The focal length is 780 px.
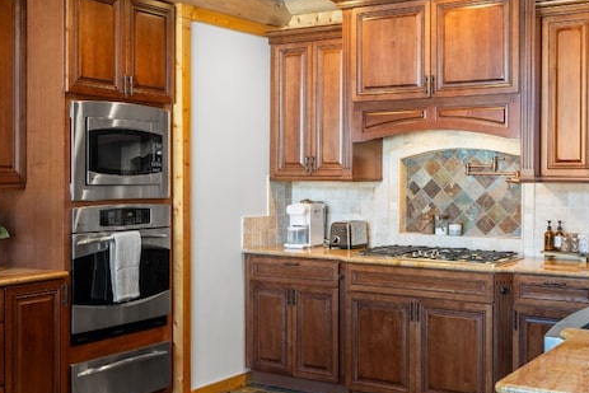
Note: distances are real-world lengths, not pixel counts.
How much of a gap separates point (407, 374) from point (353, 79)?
1.94 m

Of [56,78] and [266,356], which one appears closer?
[56,78]

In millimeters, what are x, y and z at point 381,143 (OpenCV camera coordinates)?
(627, -387, 5658)

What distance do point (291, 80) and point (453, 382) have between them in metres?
2.39

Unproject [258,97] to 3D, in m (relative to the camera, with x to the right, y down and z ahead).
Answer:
(-0.26, -0.72, 5.67)

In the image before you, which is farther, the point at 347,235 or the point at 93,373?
the point at 347,235

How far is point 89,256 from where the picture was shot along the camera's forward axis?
4387 millimetres

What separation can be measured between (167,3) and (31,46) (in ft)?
3.08

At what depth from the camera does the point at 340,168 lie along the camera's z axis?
544 cm

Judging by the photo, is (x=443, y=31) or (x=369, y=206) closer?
(x=443, y=31)

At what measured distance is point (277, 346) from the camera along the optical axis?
5.44m

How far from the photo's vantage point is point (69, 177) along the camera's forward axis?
14.0ft

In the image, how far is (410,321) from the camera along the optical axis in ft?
15.9

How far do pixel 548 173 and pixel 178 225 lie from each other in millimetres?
2294

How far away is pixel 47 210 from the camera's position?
4324 millimetres

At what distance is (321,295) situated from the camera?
5.23m

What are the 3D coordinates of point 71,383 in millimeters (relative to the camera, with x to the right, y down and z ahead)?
(-1217, 1022, 4280)

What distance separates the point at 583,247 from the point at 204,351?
2526 mm

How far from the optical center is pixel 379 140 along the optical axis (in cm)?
564

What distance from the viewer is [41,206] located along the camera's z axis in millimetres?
4351

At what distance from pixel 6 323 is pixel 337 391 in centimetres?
225
